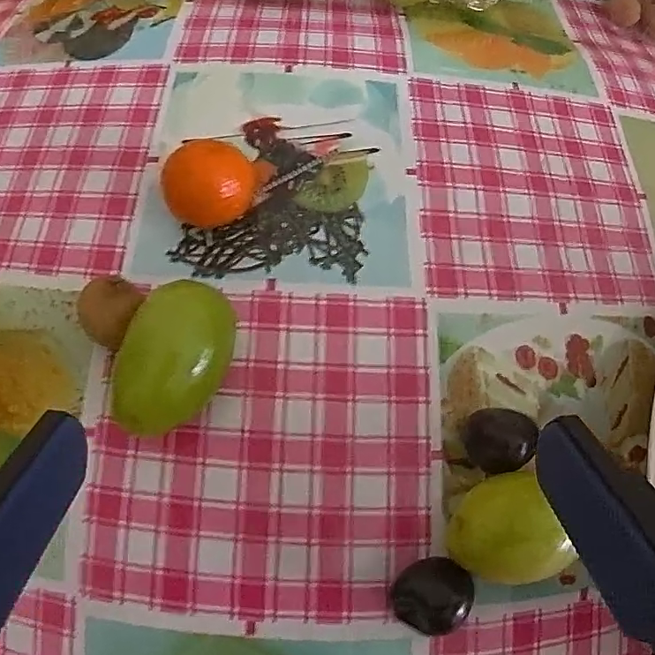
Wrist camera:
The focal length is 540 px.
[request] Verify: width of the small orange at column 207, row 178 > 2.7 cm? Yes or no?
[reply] yes
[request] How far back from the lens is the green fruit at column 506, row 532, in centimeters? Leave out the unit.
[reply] 14.1
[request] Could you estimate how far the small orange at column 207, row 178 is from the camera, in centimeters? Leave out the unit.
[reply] 20.2
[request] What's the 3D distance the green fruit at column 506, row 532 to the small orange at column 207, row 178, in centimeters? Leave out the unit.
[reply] 16.1
